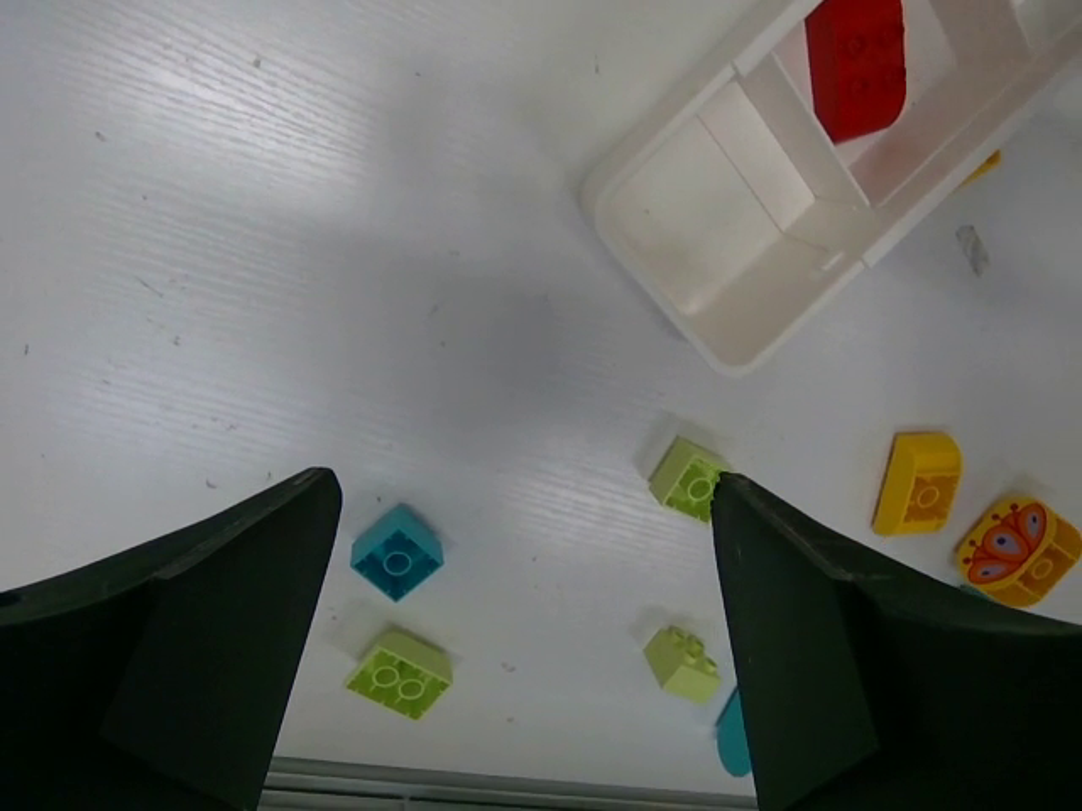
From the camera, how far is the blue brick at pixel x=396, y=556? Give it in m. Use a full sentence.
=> The distance from the camera to the blue brick at pixel x=396, y=556 is 0.323 metres.
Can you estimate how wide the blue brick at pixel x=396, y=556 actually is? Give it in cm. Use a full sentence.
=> In reality, the blue brick at pixel x=396, y=556 is 3.7 centimetres wide.
